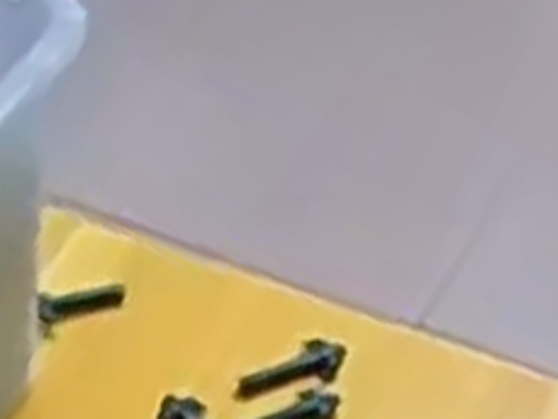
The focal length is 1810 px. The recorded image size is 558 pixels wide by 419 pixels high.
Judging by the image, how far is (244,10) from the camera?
198.5 cm

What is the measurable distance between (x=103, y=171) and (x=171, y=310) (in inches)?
59.54

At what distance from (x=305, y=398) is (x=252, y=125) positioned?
1.562 metres

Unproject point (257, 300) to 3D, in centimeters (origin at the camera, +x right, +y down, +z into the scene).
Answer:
(-0.7, 3.1, 61.2)

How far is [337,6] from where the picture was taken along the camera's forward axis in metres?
1.990

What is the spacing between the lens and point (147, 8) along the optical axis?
1.983m

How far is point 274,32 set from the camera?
2.015m

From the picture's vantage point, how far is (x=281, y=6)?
77.93 inches

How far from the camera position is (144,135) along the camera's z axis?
208.9cm

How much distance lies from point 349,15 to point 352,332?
4.718ft

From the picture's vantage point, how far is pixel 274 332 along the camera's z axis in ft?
1.987

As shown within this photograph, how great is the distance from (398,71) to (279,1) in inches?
7.49

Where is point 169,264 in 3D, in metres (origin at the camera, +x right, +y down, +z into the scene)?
(-0.038, 0.019, 0.623)

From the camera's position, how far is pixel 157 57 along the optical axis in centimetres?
203.0

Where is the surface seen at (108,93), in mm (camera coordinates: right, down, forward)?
(-193, -131, 2056)

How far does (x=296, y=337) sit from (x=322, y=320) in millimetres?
11

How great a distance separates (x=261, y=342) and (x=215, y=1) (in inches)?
54.99

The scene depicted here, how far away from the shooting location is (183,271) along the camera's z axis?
0.623 meters
